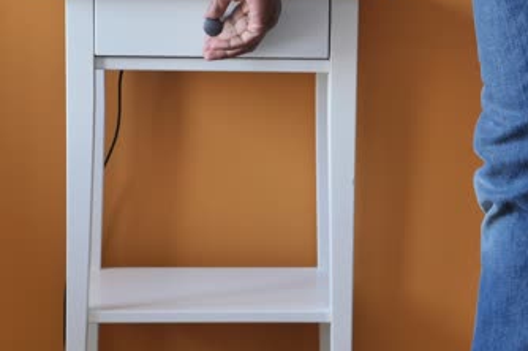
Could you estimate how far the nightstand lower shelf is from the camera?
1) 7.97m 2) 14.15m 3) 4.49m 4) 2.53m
4) 2.53m
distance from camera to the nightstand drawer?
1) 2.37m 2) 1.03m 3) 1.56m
1) 2.37m
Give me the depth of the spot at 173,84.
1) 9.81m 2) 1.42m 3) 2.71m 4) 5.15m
3) 2.71m
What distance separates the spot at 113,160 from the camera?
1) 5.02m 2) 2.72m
2) 2.72m
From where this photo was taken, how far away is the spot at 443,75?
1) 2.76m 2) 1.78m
1) 2.76m
